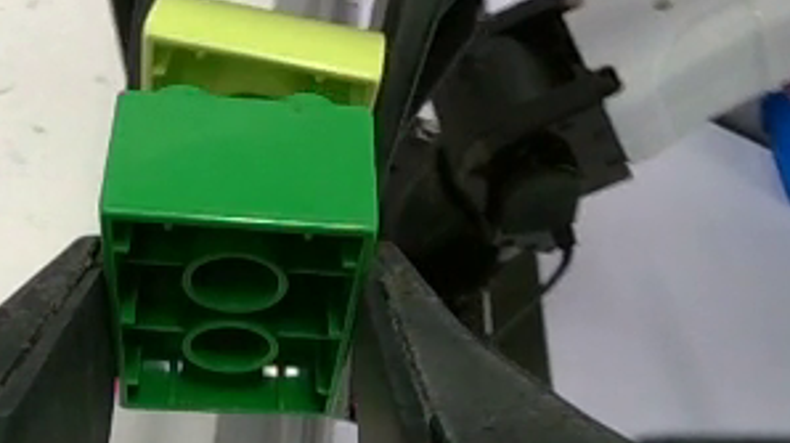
Question: Which side of the frame should the arm head for if it wants to avoid the yellow-green lego near (221, 46): left or right?
Answer: right

Question: Rotating the image by a full turn, which half holds the yellow-green lego near (221, 46), left or right?
Answer: left

Question: If this photo were printed as a transparency, would the dark green lego near (237, 202) appear on the right or left when viewed face-up?
Answer: left

